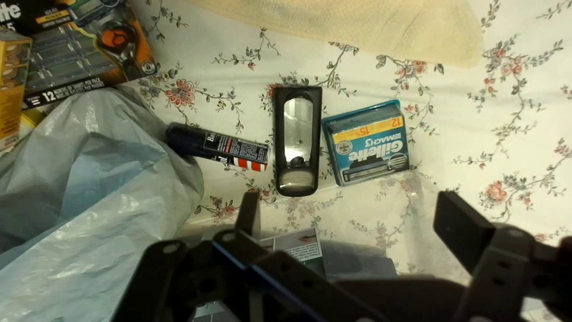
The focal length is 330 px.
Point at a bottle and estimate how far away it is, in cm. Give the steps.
Pixel: (217, 145)
Endpoints: (166, 135), (267, 160)
Span in the image = √((267 − 166)² + (160 − 135)²) = 104 px
True span ≈ 13.0 cm
Depth = focal length × true span ÷ span in the image = 330 × 13.0 ÷ 104 = 41.2 cm
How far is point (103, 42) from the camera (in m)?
0.360
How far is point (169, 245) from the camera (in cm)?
10.6
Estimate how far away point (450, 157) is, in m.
0.444
